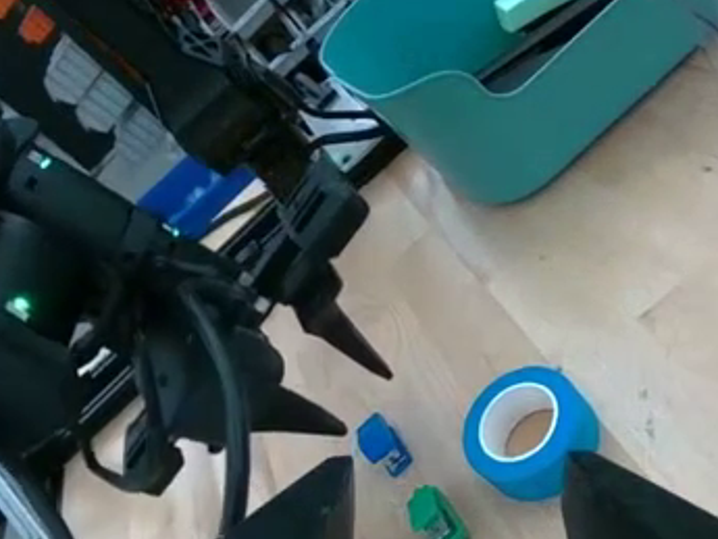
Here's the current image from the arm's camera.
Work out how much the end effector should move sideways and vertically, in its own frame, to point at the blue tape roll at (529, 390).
5.6 cm to the right and 7.3 cm down
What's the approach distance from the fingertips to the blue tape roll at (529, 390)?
roughly 21.4 cm
